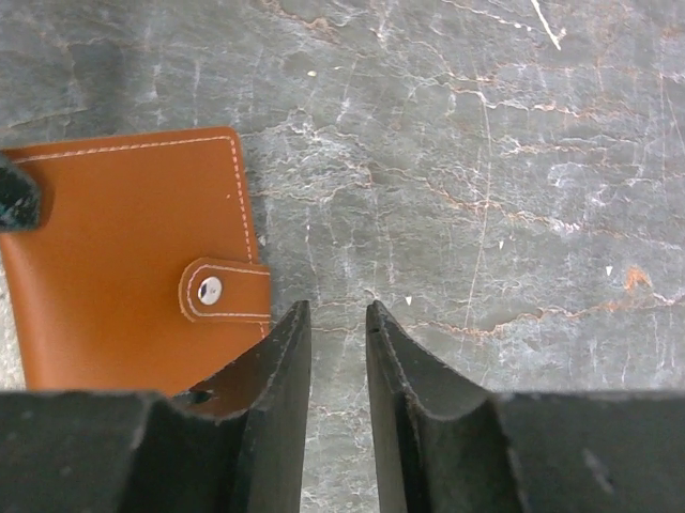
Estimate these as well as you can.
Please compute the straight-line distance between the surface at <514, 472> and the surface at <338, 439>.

Around 0.182 meters, point to point.

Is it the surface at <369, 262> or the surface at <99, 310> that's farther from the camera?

It's the surface at <369, 262>.

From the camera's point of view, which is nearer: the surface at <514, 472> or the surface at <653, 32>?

The nearer one is the surface at <514, 472>.

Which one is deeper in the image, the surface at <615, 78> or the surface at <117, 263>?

Looks like the surface at <615, 78>.

